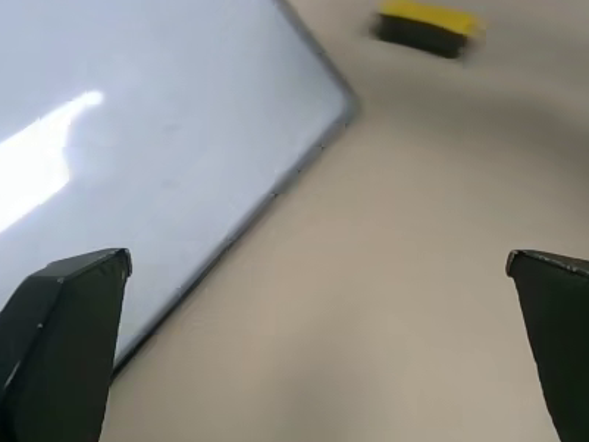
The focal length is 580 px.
Prompt: Given the eraser seen at [428, 22] and point [282, 12], return the one closer to the camera. Format: JSON
Response: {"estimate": "point [282, 12]"}

Prompt: What's the difference between how far point [187, 106] is and how far point [165, 314] is from the camera? Give it in centimeters. Format: JSON
Response: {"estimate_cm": 4.1}

Prompt: Of point [207, 210] and point [132, 372], which one is farther from the camera? Format: JSON
Response: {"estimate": "point [207, 210]"}

Prompt: How far back from the lens is point [30, 383]? Give it in centimeters. Format: JSON
Response: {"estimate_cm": 6.2}

Prompt: Please report the distance between the lens and point [181, 222]. Give it in centimeters. Format: JSON
Response: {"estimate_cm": 22.8}

